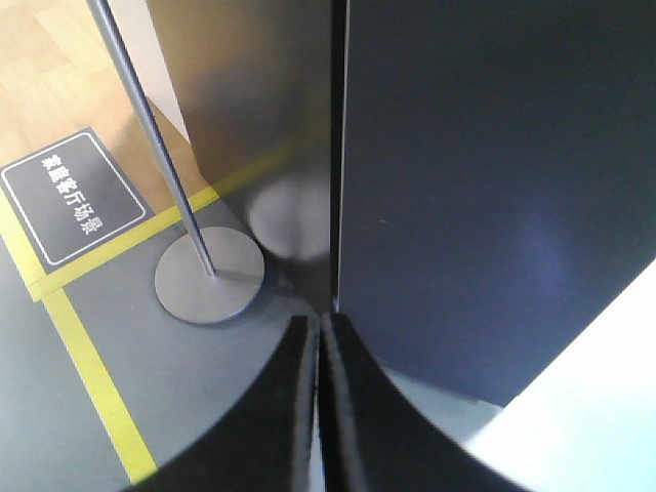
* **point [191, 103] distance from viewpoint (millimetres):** 1113
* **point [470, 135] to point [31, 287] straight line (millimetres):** 1194
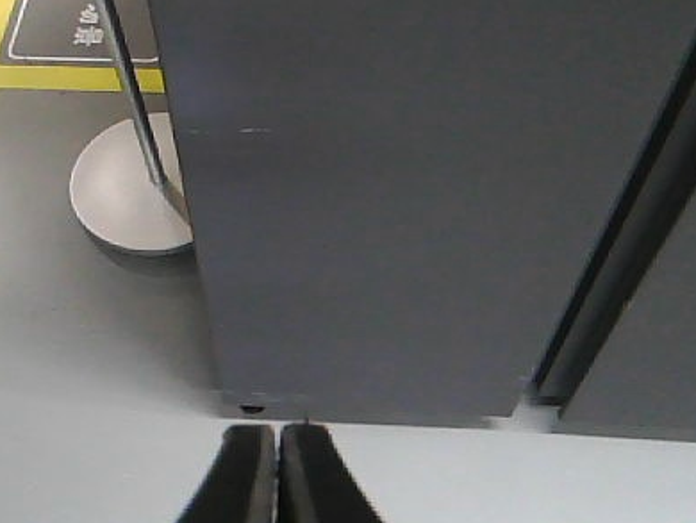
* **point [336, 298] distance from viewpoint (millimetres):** 903
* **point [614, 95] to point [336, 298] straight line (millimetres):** 350
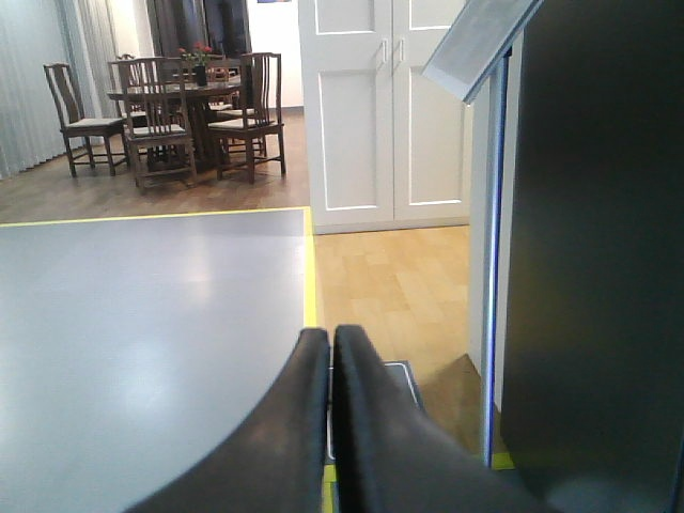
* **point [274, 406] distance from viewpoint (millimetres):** 86
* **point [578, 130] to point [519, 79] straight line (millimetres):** 279
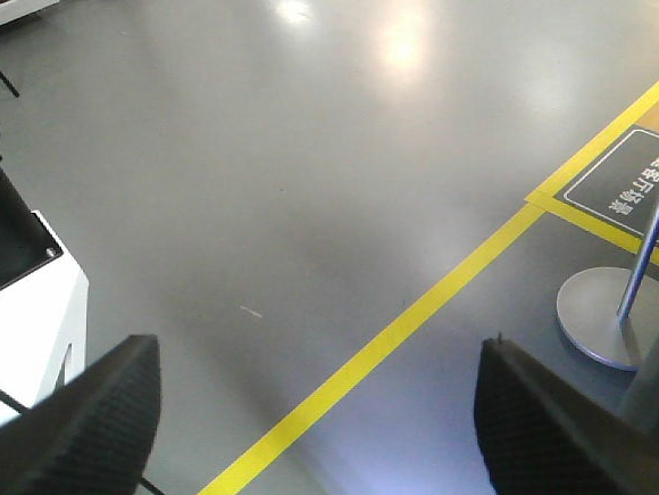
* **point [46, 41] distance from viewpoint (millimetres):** 2831
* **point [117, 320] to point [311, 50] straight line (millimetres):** 1456
